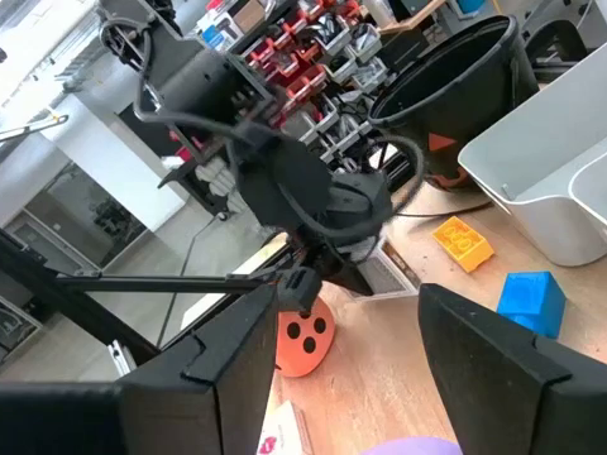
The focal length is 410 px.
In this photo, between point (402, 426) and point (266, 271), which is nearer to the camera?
point (402, 426)

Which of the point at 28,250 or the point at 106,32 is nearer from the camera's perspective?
the point at 106,32

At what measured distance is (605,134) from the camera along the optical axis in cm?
38.8

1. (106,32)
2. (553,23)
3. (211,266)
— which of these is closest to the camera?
(106,32)

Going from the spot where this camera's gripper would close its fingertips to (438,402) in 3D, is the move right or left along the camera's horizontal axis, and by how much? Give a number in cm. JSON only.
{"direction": "right", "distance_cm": 9.2}

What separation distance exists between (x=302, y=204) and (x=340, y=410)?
202 millimetres

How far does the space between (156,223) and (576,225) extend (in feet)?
16.89

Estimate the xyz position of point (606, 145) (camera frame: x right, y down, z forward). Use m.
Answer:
(0.288, -0.078, 0.381)

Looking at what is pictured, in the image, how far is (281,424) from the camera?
38.6 centimetres

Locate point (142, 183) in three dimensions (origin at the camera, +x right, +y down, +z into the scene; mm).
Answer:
(-1937, -524, 4910)

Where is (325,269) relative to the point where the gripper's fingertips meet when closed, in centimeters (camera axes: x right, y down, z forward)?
(0.8, 1.9, 25.9)

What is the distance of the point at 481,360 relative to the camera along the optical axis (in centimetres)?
7.3

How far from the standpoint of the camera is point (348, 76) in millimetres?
2091

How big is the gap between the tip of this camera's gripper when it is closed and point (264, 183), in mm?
196

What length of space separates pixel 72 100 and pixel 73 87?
0.14 metres

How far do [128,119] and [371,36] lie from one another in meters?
3.55

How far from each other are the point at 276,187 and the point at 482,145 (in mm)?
223

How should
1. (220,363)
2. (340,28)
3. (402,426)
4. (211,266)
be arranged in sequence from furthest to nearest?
(211,266)
(340,28)
(402,426)
(220,363)

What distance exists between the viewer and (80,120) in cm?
461.6

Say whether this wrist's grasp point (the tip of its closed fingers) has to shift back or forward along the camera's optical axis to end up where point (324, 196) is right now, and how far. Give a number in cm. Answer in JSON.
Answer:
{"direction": "forward", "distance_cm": 19.7}

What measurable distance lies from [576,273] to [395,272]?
150 mm

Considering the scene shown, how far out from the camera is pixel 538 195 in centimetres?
39.6

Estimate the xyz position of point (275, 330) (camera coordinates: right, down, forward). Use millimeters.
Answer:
(-7, 25, 97)

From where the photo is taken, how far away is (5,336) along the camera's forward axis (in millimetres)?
4557

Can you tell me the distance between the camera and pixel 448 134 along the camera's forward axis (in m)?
0.41

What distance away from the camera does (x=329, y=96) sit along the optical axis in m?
2.18

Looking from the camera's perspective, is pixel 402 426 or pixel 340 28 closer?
pixel 402 426
